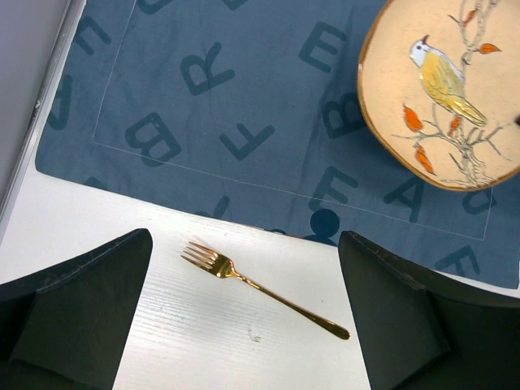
Input: If the gold fork seen at <205, 257> were pushed farther away from the gripper in the camera view, which side of the gripper would it end up on, left or right?
Output: left
Input: Suppose the bird plate seen at <439, 75> gets nudged to the right in the picture; would it end up more centred?
Output: no
Input: Which half of a non-mirrored copy of this photo contains the part of the bird plate seen at <439, 75>, left or right?
Output: right
